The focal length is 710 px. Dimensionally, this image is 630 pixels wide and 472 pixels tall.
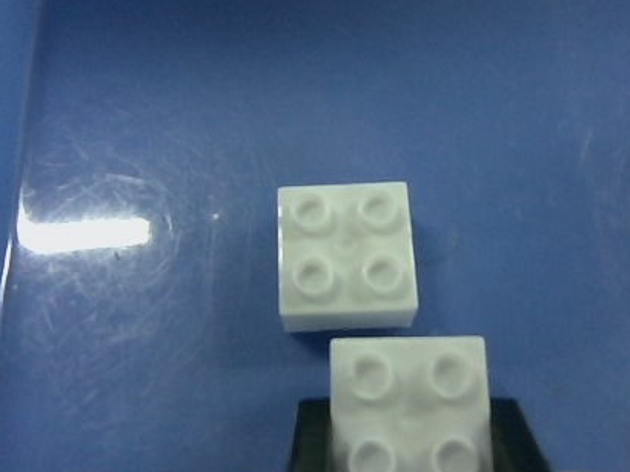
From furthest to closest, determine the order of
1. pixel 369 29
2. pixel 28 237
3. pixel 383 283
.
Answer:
pixel 369 29 → pixel 28 237 → pixel 383 283

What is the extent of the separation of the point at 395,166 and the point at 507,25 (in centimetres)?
6.0

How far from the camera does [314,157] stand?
0.197 m

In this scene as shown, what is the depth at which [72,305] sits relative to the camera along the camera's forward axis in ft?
0.602

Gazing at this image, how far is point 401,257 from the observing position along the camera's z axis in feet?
0.544

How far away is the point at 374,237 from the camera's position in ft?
0.551

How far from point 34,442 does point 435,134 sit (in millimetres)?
128

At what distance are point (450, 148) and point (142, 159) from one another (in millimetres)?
85

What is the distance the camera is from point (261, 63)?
0.207 m

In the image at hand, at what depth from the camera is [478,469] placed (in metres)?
0.143

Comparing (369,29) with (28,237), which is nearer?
(28,237)

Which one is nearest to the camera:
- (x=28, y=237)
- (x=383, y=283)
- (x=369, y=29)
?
(x=383, y=283)

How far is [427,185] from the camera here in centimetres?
19.4

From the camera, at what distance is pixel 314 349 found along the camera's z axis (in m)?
0.179

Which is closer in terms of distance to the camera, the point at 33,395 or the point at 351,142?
the point at 33,395

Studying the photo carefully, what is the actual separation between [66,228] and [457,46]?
4.79 inches

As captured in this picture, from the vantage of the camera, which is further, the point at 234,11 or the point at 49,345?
the point at 234,11

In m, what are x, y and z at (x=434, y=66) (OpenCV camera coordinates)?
(0.035, -0.050, 0.206)

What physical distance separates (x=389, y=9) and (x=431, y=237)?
74mm

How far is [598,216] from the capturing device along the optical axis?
0.624ft

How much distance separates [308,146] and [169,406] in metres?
0.076

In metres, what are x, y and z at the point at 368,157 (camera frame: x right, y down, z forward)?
(0.015, -0.022, 0.197)

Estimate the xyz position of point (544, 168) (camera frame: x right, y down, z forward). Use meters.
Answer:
(0.064, -0.019, 0.195)
